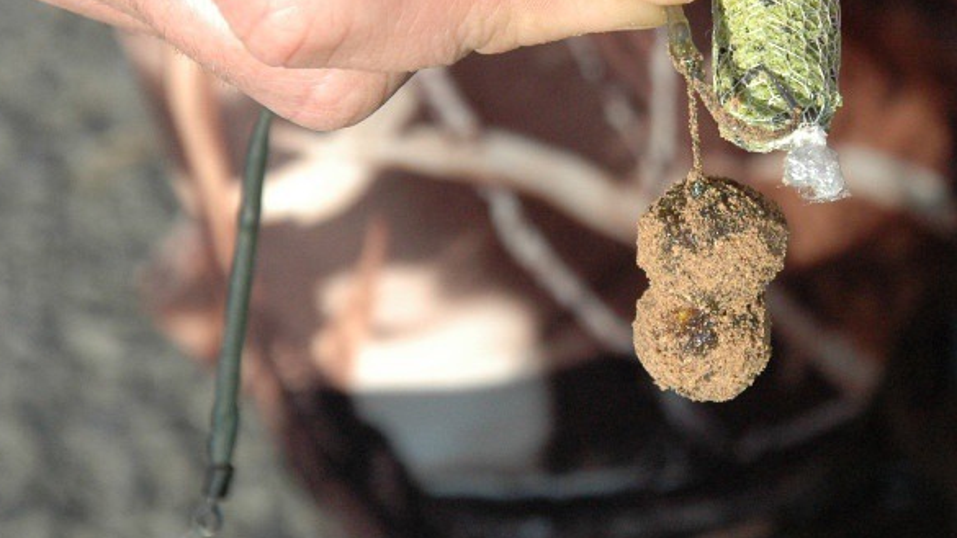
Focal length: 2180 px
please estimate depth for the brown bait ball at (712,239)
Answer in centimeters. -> 29.0
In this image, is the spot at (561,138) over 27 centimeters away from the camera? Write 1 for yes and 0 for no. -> 1
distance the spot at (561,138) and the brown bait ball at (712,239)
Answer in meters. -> 0.133
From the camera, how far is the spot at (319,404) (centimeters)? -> 42.7
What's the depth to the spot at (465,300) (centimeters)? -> 41.9
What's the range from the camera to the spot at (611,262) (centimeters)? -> 42.4
